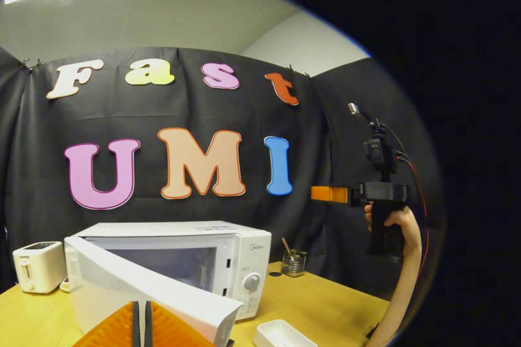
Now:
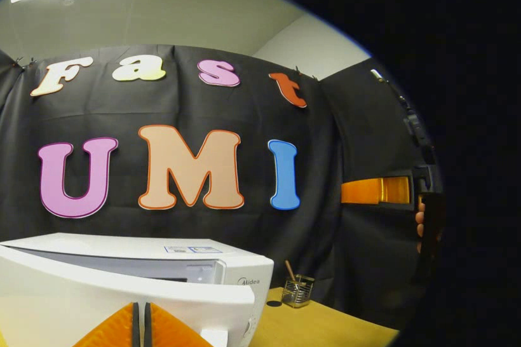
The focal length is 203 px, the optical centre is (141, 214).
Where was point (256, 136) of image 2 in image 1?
[254, 133]
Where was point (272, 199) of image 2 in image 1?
[269, 186]
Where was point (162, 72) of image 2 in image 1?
[172, 76]
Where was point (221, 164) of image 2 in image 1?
[226, 159]
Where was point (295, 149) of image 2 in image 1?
[287, 144]
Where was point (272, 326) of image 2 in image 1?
[275, 291]
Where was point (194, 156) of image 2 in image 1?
[204, 153]
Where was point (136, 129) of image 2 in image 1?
[155, 132]
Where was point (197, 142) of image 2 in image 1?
[206, 141]
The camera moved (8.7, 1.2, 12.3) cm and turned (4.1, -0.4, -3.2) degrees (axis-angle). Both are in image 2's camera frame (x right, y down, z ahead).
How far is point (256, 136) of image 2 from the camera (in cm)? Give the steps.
Same point in image 1: (254, 133)
Lens distortion: too large to triangulate
Estimated depth ≈ 58.0 cm
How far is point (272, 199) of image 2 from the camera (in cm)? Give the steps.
Same point in image 1: (269, 186)
Lens distortion: too large to triangulate
Estimated depth ≈ 58.0 cm
